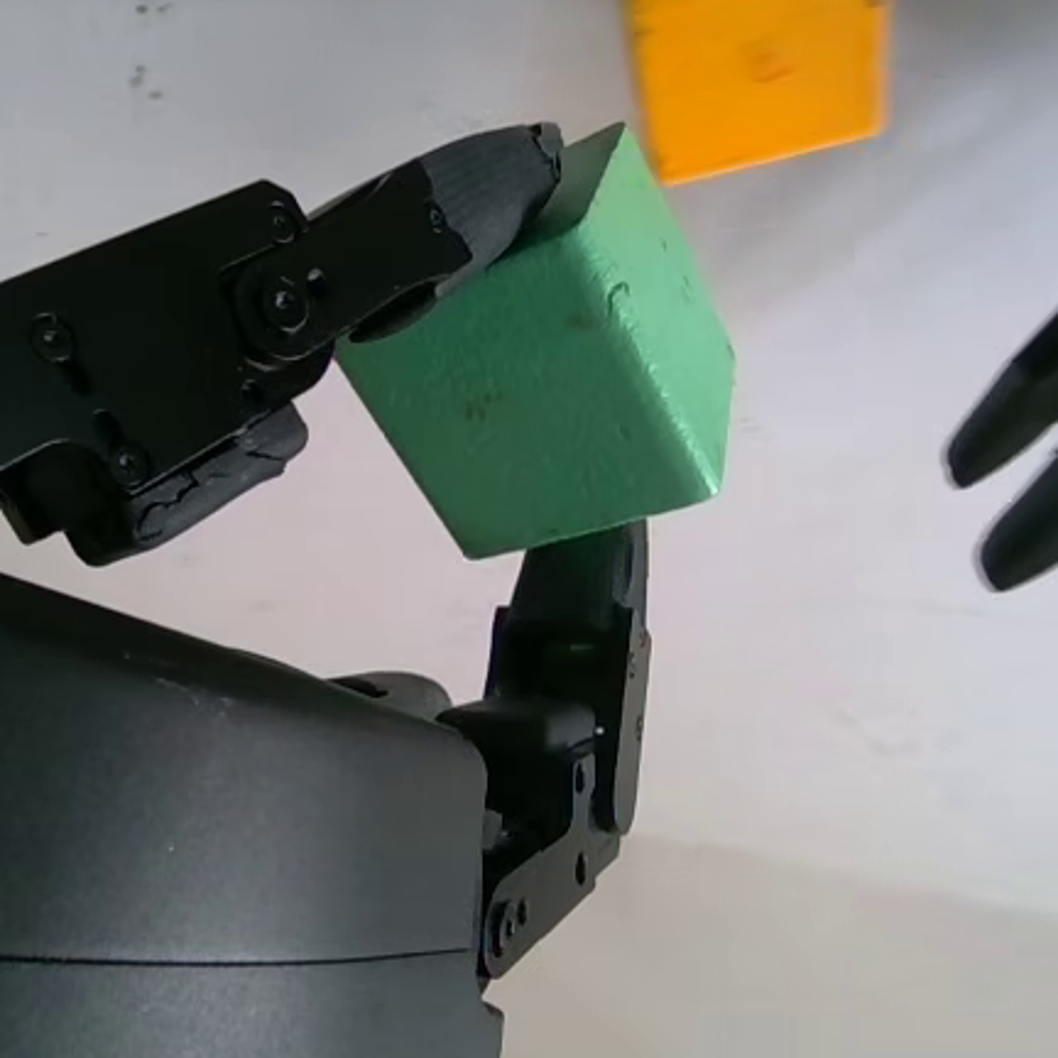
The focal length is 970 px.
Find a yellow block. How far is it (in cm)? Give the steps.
Position in the image: (760, 42)
Opposite edges: (633, 48), (887, 48)
Size in pixels = 887 - 633 = 254 px
Actual size ~ 5.0 cm
Distance from the camera = focal length * actual size / size in pixels = 970 * 5.0 / 254 = 19.1 cm
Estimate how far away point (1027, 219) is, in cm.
31.3
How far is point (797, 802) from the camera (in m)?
0.640
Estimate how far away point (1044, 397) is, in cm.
27.0
